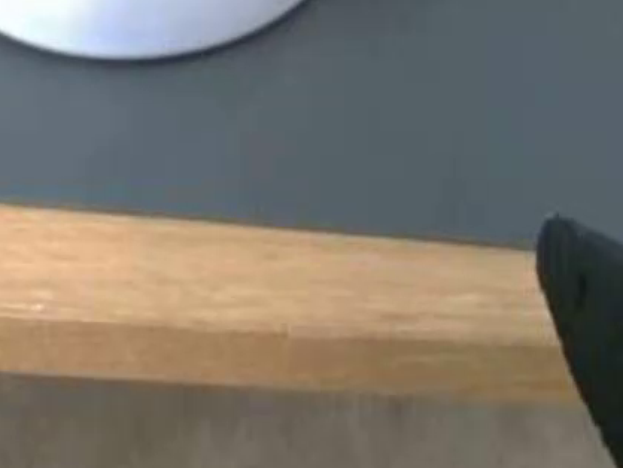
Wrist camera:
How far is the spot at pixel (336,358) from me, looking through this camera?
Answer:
Around 224 mm.
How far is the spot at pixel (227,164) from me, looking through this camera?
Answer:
Around 254 mm.
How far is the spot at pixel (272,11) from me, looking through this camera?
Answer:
Around 291 mm.
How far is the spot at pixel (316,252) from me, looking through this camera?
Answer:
Around 236 mm.
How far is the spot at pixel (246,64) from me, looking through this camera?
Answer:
Around 287 mm.
